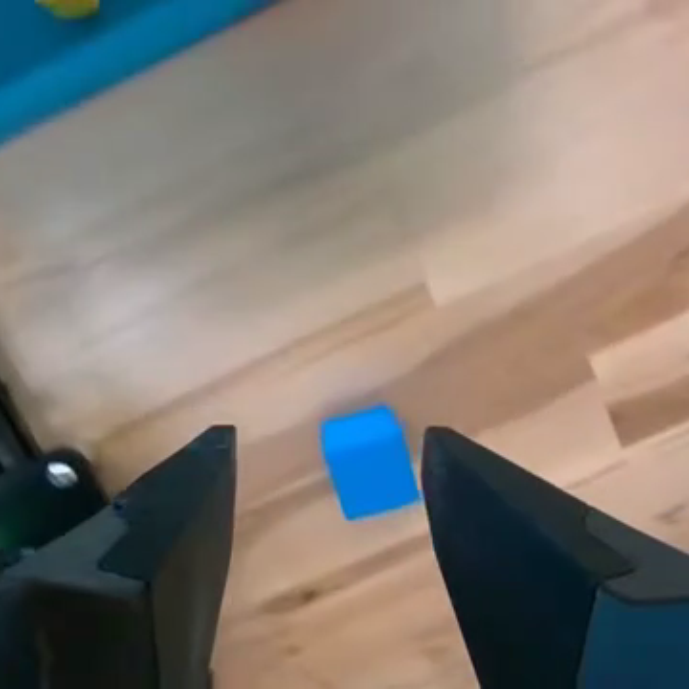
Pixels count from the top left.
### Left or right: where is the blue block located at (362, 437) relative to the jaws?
Right.

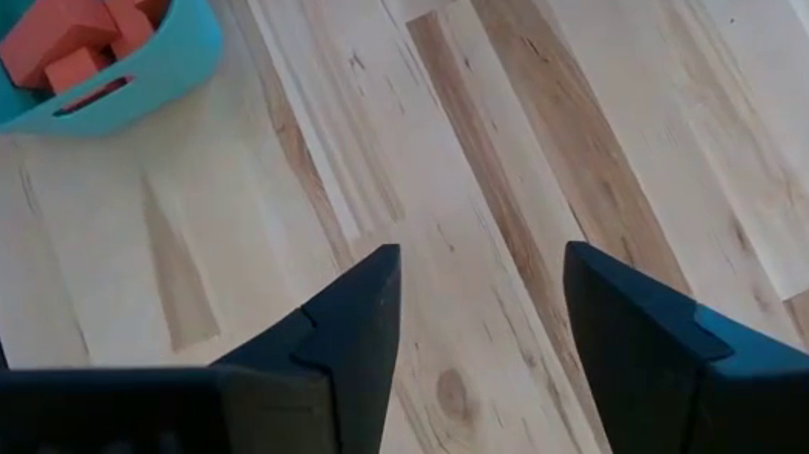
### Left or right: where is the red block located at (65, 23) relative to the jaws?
Left.

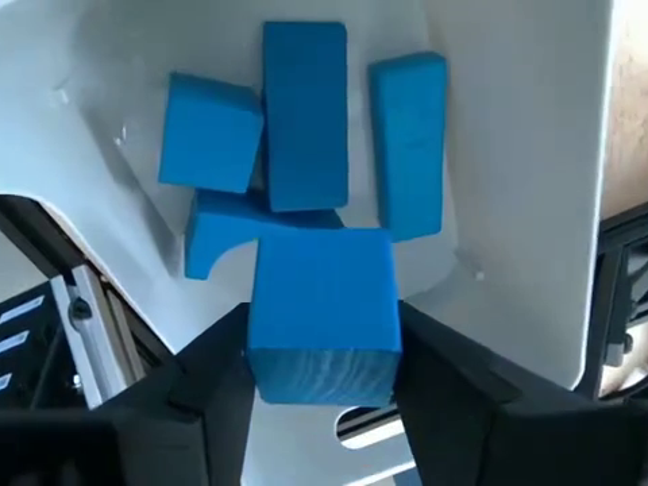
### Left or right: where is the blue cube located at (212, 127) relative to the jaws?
Left.

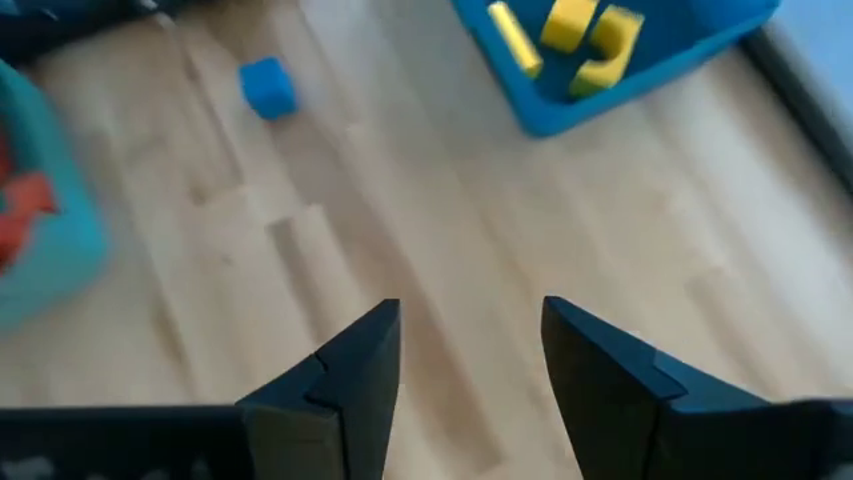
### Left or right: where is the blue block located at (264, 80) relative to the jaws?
Left.

